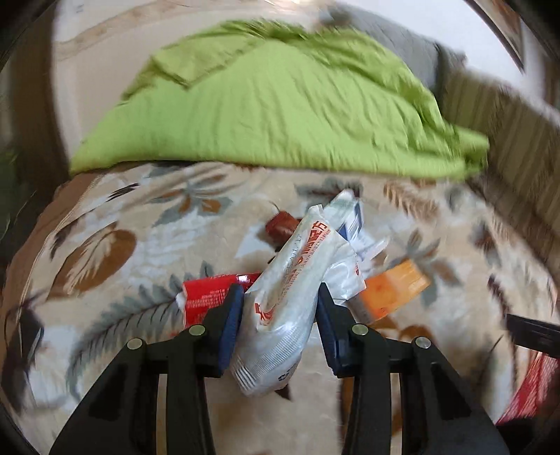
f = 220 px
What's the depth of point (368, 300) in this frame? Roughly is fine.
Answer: 8 inches
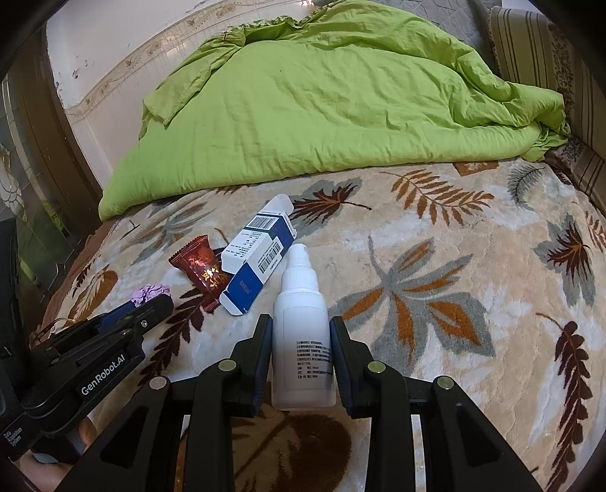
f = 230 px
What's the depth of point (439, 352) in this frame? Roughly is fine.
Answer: 6 inches
